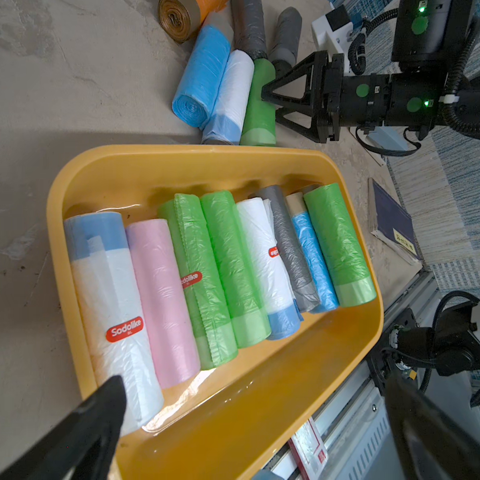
Query: To switch this shot from landscape to portrait, suppose you rotate it a quarter turn to the left, counterclockwise. Would the green roll @ (327, 209) then sit above or below the white roll @ (98, 247)?
Result: above
Query: To bring the camera into contact with one of the grey roll @ (289, 249) or the white roll @ (98, 247), which needs less travel?
Result: the white roll
Query: To shift a zoomed-in viewing window from the green roll @ (327, 209) over to the white roll @ (98, 247), would the window move right or left?
Result: left
Query: If the camera focused exactly on the white roll @ (98, 247), would the grey roll @ (289, 249) be blurred because it lies behind the focus or in front of the focus?
Result: behind the focus
